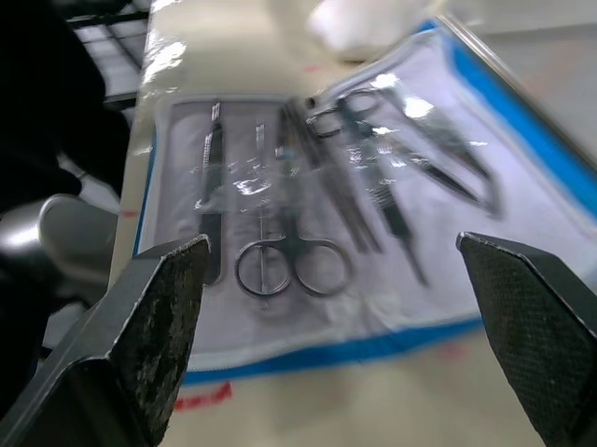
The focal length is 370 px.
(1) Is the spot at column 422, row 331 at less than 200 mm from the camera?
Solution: yes
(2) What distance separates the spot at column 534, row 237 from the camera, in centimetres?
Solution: 15.2 cm
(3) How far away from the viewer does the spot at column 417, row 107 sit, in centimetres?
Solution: 20.6 cm
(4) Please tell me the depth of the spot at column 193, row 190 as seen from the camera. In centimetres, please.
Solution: 17.6 cm
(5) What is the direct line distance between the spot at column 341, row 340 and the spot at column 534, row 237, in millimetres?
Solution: 94 mm
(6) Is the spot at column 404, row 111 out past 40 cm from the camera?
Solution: no
